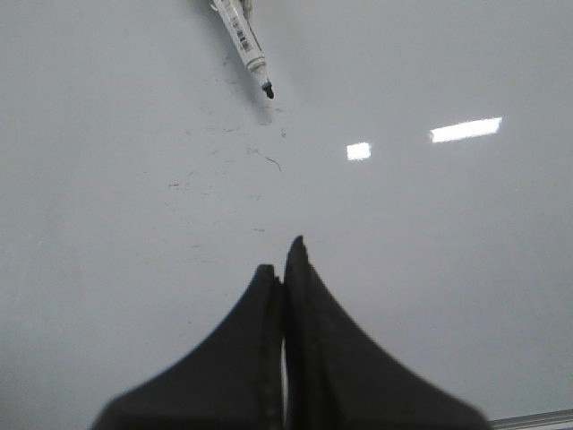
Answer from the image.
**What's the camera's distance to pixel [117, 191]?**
32.7 centimetres.

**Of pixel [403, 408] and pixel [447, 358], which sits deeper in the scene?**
Pixel [447, 358].

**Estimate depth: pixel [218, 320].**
31.9 centimetres.

